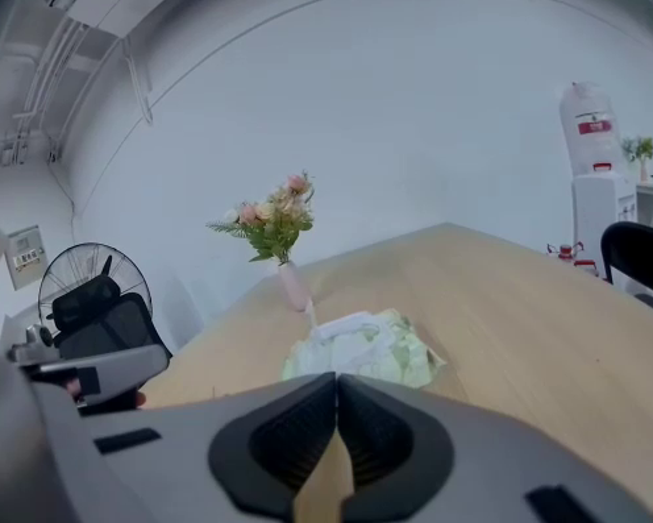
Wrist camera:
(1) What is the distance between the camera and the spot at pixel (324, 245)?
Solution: About 0.973 meters from the camera.
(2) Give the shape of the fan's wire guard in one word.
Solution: Round
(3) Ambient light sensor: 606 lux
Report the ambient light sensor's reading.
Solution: The ambient light sensor reads 606 lux.
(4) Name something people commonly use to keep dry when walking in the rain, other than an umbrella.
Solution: A raincoat
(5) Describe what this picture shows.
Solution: A gripper points toward a wooden table holding a vase of flowers and a crumpled pale green and white pack, with a fan, a chair and a water dispenser in the background.
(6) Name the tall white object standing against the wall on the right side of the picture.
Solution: It is a water dispenser with a large bottle on top.
